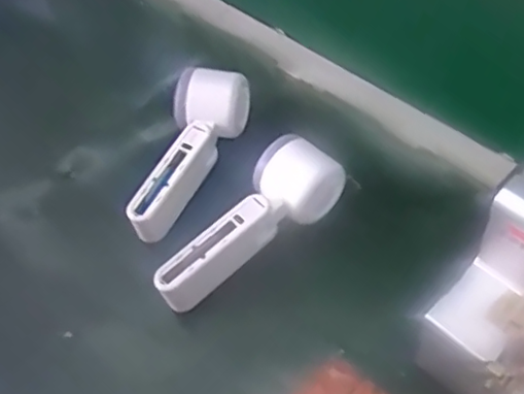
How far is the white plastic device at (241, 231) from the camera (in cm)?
49.5
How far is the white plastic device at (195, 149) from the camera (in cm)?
52.7
